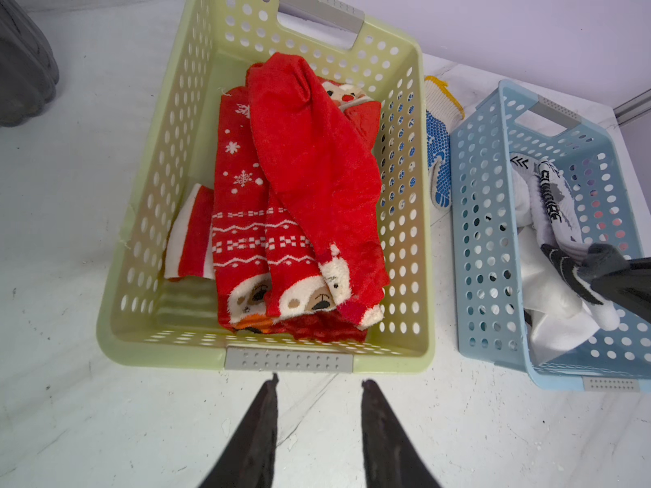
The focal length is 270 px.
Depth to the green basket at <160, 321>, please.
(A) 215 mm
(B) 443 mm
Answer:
(A) 215 mm
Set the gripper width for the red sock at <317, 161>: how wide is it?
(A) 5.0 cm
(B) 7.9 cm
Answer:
(B) 7.9 cm
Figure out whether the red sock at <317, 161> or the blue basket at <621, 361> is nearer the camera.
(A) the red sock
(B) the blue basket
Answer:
(A) the red sock
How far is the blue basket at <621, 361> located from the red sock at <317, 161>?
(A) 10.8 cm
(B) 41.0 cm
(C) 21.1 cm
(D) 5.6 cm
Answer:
(B) 41.0 cm
